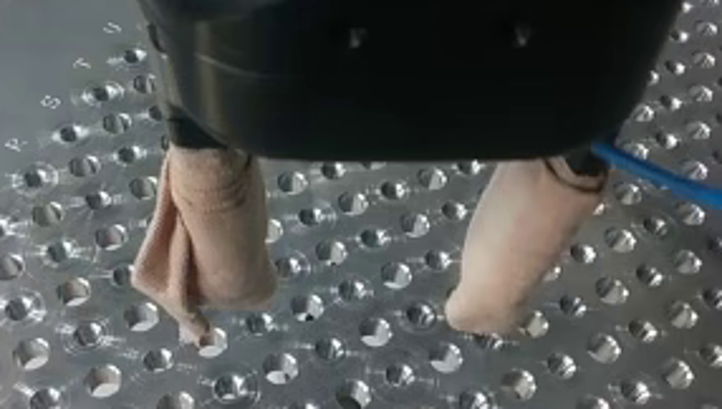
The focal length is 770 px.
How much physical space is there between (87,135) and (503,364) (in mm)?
145

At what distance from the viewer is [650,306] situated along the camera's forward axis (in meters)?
0.227

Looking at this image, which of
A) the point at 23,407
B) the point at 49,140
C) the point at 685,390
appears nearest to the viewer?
the point at 23,407

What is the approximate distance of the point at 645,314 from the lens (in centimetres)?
22.5

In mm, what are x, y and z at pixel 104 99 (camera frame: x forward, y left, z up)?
(250, 84, 34)

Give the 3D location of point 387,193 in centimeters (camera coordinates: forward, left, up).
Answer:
(24.1, -0.8, 0.4)

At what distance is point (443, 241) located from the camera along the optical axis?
0.763ft

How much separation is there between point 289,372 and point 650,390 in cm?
9.8

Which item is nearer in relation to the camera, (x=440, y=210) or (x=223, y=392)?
(x=223, y=392)

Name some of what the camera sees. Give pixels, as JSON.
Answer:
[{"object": "cable", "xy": [718, 195]}]

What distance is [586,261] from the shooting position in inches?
9.30

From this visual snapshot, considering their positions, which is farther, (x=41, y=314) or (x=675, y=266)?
(x=675, y=266)

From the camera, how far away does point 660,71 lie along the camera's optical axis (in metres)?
0.294

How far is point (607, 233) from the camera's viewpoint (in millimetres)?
243

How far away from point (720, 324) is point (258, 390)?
0.135 m

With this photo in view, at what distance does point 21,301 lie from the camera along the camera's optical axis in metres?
0.202

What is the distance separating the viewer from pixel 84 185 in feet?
0.748

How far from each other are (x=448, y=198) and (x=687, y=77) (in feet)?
0.379
